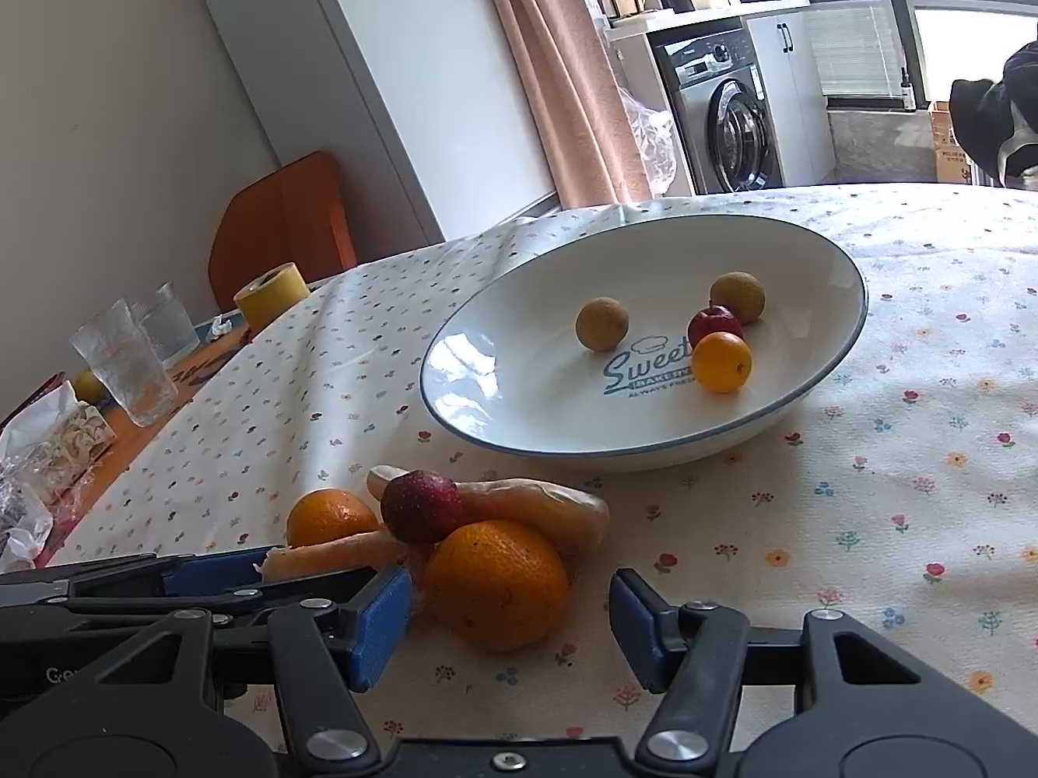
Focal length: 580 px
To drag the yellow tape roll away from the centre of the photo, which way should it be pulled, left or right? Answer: left
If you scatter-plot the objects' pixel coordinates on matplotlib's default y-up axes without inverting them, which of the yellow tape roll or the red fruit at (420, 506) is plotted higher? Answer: the red fruit
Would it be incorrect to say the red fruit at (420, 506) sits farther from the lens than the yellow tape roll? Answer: yes
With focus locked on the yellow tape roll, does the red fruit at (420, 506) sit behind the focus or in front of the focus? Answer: in front of the focus
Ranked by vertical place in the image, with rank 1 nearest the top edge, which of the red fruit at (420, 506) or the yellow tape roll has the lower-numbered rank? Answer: the yellow tape roll
